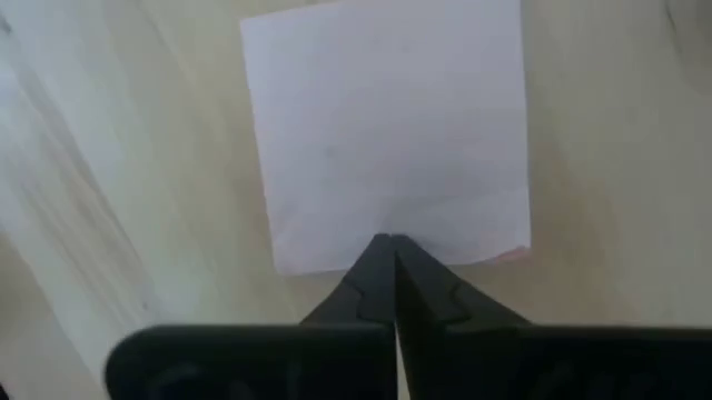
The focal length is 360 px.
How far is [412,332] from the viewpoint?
78 mm

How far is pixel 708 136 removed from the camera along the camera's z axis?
0.09m

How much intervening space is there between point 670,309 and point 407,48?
9.9 cm

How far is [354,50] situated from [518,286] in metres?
0.08

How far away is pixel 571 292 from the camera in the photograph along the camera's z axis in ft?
0.32

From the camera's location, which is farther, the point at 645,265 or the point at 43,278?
the point at 43,278

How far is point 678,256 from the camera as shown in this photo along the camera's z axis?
0.301ft

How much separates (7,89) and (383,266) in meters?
0.12

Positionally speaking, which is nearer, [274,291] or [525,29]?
[525,29]

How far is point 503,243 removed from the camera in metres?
0.10

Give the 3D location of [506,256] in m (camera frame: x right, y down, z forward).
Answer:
(0.041, 0.015, 0.097)

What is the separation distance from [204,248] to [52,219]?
4.9cm

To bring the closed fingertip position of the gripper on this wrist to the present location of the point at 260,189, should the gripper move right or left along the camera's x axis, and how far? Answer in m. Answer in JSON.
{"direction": "left", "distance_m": 0.037}

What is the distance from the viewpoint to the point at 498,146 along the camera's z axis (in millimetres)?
94

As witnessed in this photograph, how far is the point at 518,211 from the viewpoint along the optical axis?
0.311ft

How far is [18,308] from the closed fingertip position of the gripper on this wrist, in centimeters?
12.4

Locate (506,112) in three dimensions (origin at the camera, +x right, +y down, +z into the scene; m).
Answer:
(0.039, -0.022, 0.092)

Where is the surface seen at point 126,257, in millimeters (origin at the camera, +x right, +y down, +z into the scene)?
(-70, 18, 109)

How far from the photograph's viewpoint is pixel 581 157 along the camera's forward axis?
9.0 cm

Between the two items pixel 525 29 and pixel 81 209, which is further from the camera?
pixel 81 209

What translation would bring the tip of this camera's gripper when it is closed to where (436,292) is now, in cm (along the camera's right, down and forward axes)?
(0.5, 0.0, -4.0)

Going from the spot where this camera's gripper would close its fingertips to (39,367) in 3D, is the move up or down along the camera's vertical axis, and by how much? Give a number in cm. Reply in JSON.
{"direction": "down", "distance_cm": 3.9}

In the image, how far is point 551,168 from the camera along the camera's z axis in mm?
91

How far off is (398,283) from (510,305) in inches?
1.49

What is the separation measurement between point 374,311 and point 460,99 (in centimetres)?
6.1
